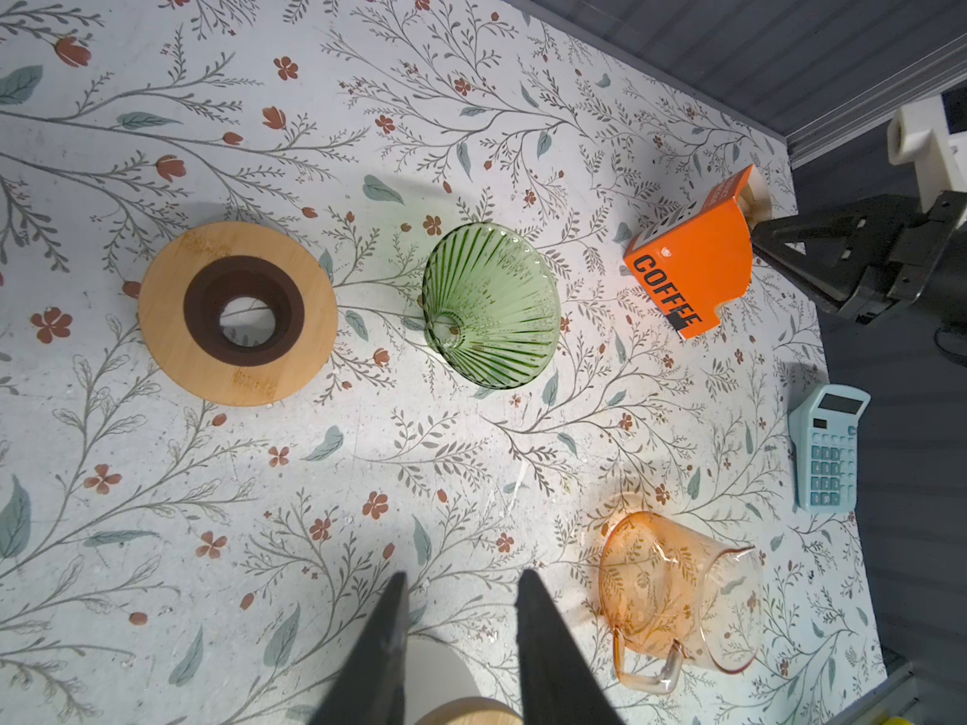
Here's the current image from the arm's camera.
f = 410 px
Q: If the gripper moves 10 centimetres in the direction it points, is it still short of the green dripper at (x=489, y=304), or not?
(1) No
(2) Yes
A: 2
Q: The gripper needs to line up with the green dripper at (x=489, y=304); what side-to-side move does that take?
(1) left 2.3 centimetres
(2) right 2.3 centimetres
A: 2
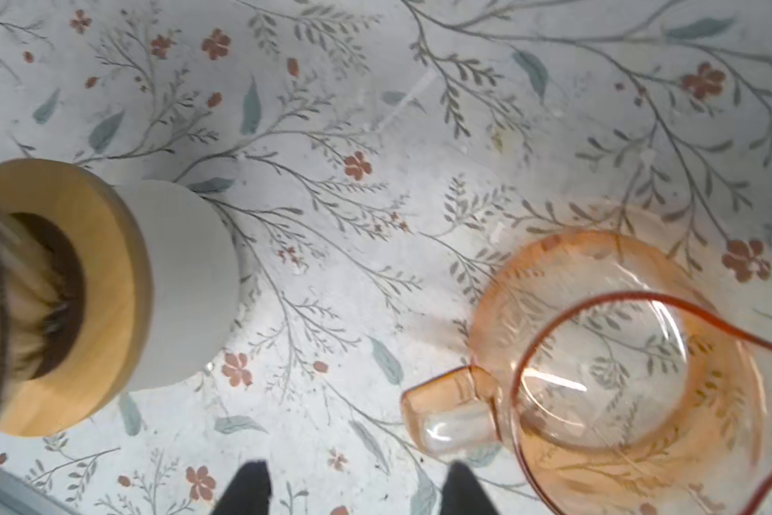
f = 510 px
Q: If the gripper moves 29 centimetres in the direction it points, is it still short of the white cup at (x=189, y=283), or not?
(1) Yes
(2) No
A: 2
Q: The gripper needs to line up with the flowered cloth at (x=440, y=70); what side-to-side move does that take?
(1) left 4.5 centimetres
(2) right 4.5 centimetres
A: 2
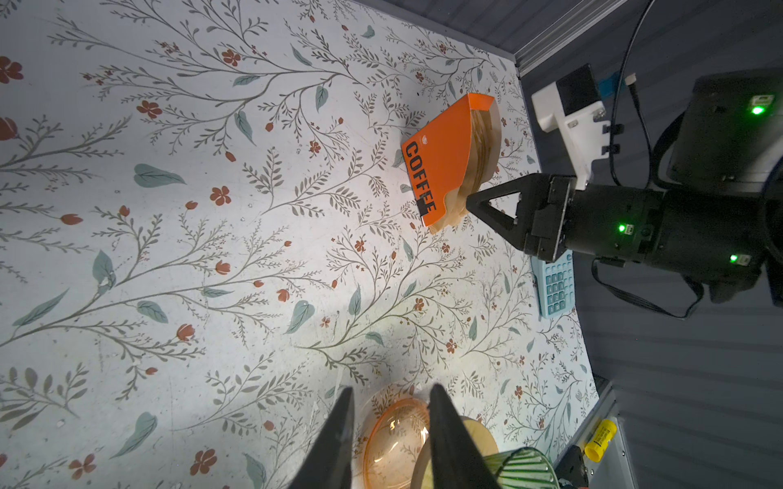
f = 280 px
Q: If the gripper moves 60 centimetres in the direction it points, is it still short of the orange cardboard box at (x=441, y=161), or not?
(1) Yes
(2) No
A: 2
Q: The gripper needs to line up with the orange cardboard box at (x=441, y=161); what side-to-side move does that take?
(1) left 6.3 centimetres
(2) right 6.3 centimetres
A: 2
